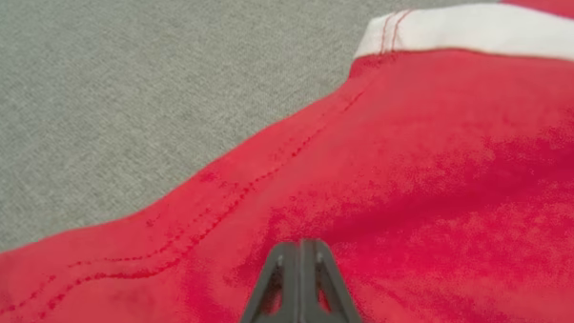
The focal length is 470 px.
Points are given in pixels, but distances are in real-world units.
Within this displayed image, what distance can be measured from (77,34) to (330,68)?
0.141m

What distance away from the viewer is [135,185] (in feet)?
0.546

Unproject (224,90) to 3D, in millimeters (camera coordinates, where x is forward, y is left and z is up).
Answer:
(200, 26, 29)

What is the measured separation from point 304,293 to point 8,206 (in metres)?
0.138

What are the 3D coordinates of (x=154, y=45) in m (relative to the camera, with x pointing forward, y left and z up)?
(0.235, 0.064, 0.055)

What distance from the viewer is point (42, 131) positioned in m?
0.199

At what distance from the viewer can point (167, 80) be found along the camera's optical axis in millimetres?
211

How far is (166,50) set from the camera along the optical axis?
0.229 meters

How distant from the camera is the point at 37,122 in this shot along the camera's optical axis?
0.669ft

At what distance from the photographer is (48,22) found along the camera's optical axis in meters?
0.272

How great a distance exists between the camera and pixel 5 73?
239 millimetres

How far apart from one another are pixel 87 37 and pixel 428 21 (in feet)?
0.593

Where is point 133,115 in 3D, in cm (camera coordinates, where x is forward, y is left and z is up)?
(19.6, 6.3, 1.8)

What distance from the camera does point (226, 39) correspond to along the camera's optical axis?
229 millimetres

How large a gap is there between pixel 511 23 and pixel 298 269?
9.4 cm

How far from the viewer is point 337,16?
233mm
